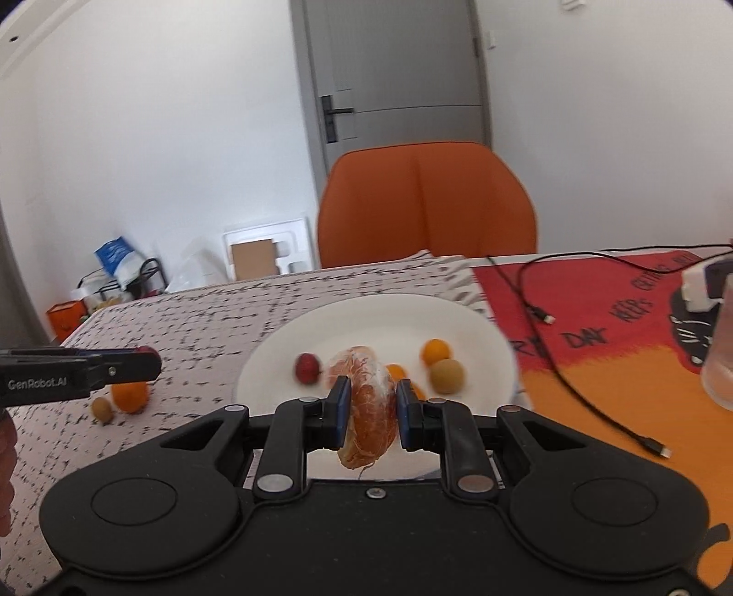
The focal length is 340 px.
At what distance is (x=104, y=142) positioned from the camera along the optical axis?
1.353 metres

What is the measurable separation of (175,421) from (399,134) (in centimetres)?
154.6

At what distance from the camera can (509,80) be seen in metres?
1.122

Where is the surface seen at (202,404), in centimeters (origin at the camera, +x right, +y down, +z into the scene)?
(-15.6, 9.1, 26.9)

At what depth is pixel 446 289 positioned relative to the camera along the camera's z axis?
15.26 inches

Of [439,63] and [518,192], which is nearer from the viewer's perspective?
[518,192]

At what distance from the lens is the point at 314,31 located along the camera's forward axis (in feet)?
3.970

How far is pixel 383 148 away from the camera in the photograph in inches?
28.68

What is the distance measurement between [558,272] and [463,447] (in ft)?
1.398

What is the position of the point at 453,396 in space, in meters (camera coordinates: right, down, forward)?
(0.056, 0.068, 0.240)

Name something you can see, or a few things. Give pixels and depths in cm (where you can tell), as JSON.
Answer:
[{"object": "small brown fruit", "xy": [102, 409], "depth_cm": 24.2}, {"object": "red fruit", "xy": [307, 368], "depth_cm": 26.8}, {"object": "black cable", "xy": [543, 315]}, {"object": "red-orange mat", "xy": [619, 330], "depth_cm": 29.3}, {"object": "brownish round fruit", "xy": [447, 376], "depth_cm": 24.1}]

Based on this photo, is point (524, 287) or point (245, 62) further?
point (245, 62)

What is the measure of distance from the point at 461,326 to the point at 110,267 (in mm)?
1984

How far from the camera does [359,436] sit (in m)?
0.120

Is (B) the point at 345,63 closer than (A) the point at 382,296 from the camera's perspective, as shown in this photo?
No

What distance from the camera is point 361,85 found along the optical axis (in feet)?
4.461

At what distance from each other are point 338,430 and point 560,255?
1.597 feet

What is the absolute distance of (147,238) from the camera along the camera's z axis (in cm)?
165.8
